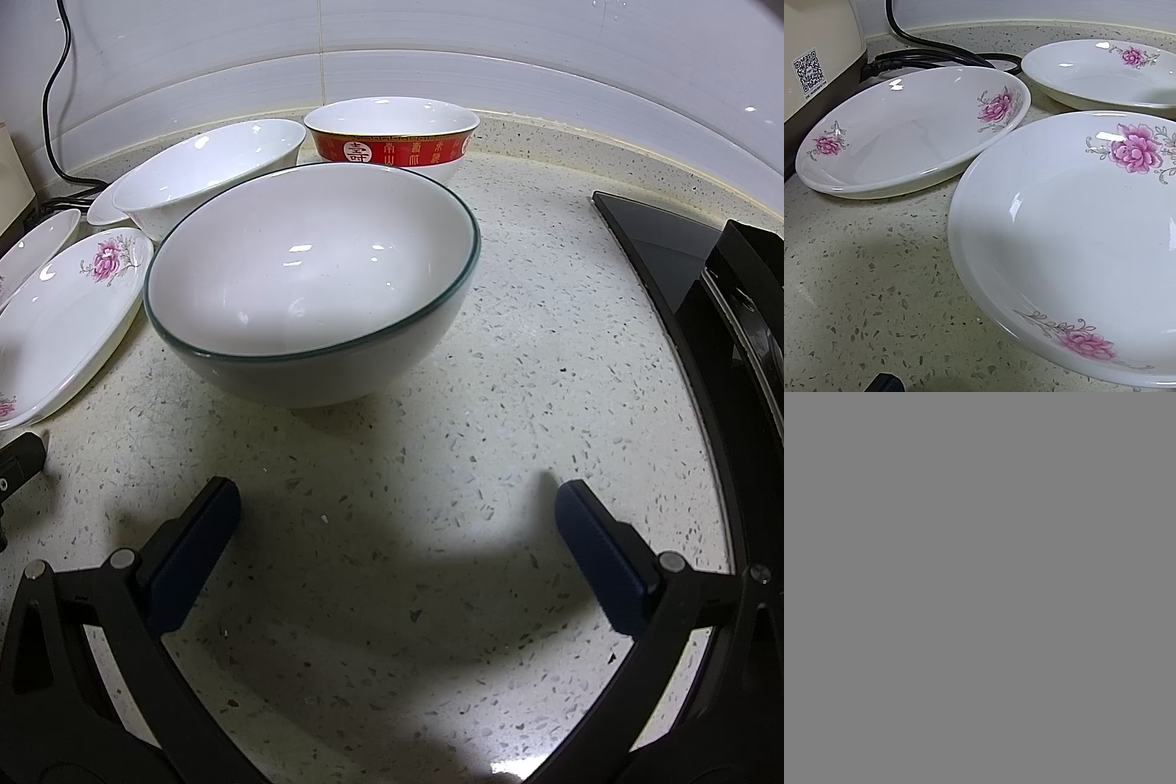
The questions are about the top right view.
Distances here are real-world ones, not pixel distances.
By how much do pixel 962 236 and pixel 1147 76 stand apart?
24.9 centimetres

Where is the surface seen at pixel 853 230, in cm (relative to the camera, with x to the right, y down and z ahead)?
(-7.0, 1.6, 18.4)

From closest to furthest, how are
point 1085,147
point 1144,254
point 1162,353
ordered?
point 1162,353, point 1144,254, point 1085,147

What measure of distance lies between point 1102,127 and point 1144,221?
62mm

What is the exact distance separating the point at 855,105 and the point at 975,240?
184 millimetres

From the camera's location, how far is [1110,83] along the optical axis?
280mm

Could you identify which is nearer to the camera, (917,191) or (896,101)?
(917,191)

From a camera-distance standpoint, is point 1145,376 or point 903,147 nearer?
point 1145,376

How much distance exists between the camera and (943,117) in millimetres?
254

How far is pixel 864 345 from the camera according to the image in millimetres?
130

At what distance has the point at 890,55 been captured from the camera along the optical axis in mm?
326

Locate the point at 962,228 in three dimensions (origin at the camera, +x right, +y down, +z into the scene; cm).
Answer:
(-0.7, 1.2, 13.5)

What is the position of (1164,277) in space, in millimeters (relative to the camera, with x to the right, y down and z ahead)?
(75, 32, 126)

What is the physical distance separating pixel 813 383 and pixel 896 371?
0.04 metres

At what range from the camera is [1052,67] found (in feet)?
0.95

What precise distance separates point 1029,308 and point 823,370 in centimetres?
9.1

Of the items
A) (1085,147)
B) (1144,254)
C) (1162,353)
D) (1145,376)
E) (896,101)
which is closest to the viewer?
(1145,376)

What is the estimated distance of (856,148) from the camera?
0.804 ft

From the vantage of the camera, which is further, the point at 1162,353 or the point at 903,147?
the point at 903,147

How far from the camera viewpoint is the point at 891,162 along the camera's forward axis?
225 mm

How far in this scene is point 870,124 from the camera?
0.859 feet

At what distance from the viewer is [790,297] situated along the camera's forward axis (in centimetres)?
15.6

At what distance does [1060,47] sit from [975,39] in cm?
10.0
